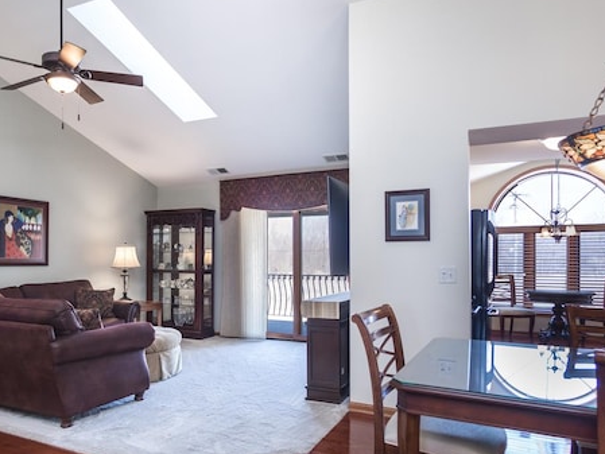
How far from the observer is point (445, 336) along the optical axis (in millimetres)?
3464

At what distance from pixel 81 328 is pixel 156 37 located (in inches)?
109

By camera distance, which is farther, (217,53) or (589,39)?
(217,53)

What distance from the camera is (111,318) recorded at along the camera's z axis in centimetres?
540

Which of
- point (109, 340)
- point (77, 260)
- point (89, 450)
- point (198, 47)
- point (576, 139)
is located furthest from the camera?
point (77, 260)

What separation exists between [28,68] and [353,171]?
155 inches

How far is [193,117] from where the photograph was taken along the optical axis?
565 centimetres

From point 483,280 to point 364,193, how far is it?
1113 millimetres

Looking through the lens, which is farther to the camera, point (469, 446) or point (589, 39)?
point (589, 39)

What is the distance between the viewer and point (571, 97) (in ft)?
10.6

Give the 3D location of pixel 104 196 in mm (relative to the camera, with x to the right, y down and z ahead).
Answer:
(-2925, -443, 6652)

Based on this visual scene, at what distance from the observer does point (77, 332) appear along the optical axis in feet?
10.7

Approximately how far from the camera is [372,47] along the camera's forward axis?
3.78 meters

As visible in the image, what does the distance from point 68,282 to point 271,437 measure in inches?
157

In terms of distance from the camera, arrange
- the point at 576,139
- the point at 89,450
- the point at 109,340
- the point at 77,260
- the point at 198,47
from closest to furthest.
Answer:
the point at 576,139, the point at 89,450, the point at 109,340, the point at 198,47, the point at 77,260

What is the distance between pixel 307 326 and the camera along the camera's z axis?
401 cm

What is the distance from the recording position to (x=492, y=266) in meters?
3.91

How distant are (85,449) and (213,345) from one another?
3.55 metres

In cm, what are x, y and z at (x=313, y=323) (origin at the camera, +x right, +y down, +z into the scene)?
(9, 85, 394)

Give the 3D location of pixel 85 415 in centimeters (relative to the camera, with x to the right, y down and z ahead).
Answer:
(-172, 150, 342)

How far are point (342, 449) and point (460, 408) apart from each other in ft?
4.81

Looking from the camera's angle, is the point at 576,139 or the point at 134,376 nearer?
the point at 576,139

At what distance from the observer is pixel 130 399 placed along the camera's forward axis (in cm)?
383
